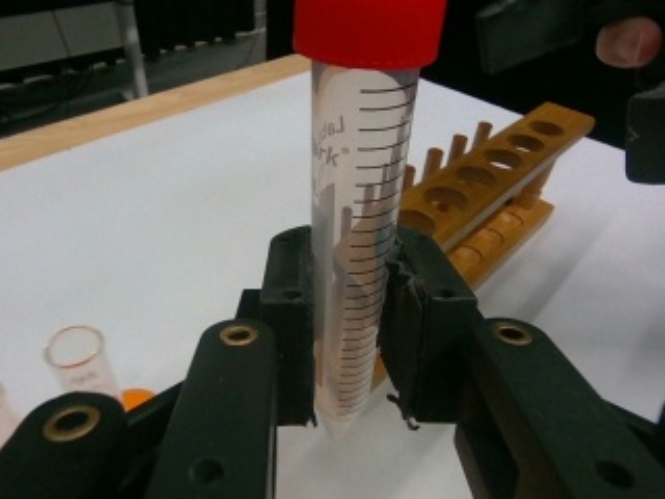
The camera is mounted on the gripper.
Question: Say whether the spot at pixel 119,100 sits closer to the lens than the red cap near 370,30 does.
A. No
B. Yes
Answer: A

Question: Tell me which of the spot at pixel 397,358 and the spot at pixel 429,156 sits nearer to the lens.
A. the spot at pixel 429,156
B. the spot at pixel 397,358
Answer: B

Question: closer one? the spot at pixel 63,146 / the spot at pixel 264,242
A. the spot at pixel 264,242
B. the spot at pixel 63,146
Answer: A

Question: Between the red cap near 370,30 and the spot at pixel 254,109, how far is it?
A. 86 centimetres
B. 44 centimetres
Answer: B

Question: Do you think the spot at pixel 503,398 or the spot at pixel 254,109 is closer to the camera?
A. the spot at pixel 503,398
B. the spot at pixel 254,109
Answer: A

Question: What's the spatial distance between the spot at pixel 503,398 and the spot at pixel 429,156?
A. 24 centimetres
B. 15 centimetres
Answer: A

Question: Taking depth into account, what's the distance between the spot at pixel 63,146 and the spot at pixel 119,100?
A. 226 centimetres
B. 161 centimetres
Answer: B

